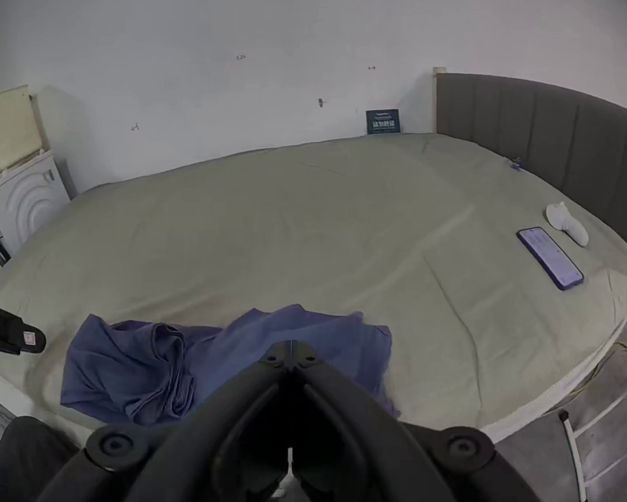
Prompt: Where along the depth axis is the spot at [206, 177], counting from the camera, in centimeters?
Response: 86

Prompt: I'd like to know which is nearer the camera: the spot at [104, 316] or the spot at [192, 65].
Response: spot at [104, 316]

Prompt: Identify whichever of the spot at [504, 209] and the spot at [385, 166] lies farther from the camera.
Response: spot at [385, 166]

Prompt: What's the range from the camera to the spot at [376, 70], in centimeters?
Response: 99

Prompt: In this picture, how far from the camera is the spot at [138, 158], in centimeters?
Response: 110

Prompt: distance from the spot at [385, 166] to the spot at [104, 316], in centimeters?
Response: 81

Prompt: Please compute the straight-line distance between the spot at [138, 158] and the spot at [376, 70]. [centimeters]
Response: 133

